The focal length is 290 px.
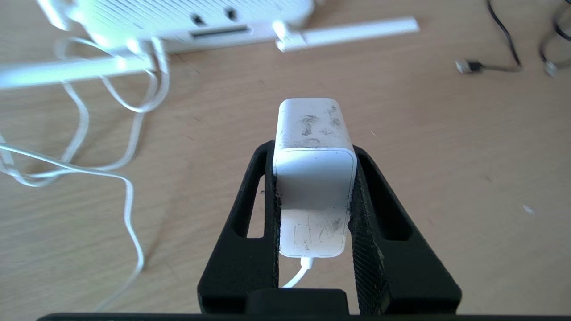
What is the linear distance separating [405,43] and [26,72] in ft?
1.235

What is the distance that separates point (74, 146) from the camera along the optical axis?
245 millimetres

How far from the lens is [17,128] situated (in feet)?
0.781

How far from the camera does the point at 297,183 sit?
10.7 centimetres

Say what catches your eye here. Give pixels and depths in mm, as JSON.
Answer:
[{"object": "router", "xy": [192, 18], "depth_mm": 243}, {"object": "adapter", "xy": [312, 129], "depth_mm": 112}]

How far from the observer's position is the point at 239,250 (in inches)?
3.11

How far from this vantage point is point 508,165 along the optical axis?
0.335 meters

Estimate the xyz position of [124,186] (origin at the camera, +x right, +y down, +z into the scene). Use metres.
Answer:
(-0.138, 0.019, 0.247)

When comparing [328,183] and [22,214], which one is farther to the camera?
[22,214]

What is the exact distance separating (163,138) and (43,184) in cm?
10.0

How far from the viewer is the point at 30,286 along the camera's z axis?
221 mm

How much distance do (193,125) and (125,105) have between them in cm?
6.1

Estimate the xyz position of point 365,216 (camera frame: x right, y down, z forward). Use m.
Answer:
(0.025, 0.016, 0.090)

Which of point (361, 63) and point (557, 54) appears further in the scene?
point (557, 54)

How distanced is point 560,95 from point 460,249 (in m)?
0.275

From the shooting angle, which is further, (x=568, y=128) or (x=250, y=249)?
(x=568, y=128)

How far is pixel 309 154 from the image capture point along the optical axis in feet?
0.331

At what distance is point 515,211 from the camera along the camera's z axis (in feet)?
1.057
